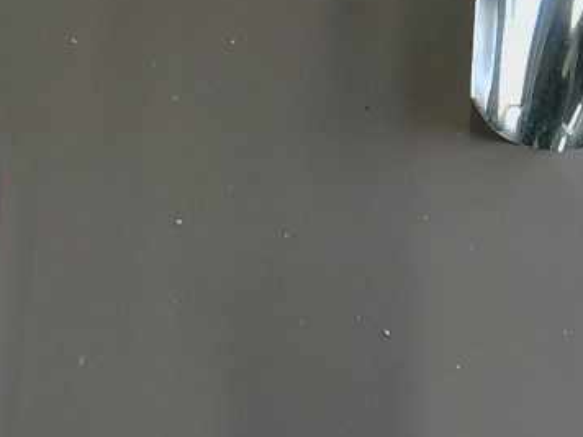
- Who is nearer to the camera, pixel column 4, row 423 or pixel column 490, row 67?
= pixel column 490, row 67
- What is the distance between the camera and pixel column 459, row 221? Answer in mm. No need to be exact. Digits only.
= 360
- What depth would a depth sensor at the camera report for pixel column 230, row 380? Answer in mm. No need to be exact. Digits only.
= 384
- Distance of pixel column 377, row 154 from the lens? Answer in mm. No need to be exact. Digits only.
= 370
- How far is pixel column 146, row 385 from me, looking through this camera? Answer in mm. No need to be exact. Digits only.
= 393
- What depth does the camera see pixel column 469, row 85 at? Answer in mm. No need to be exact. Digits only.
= 361
